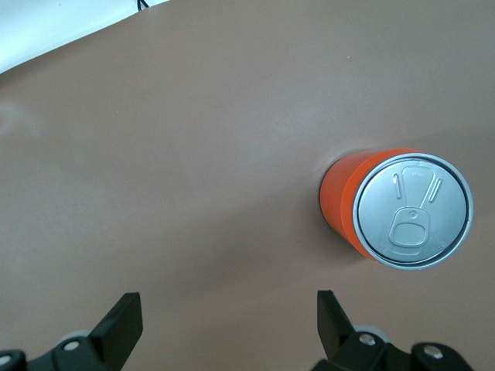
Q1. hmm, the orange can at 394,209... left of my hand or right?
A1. right

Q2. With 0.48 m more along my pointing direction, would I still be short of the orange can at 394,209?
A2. nope

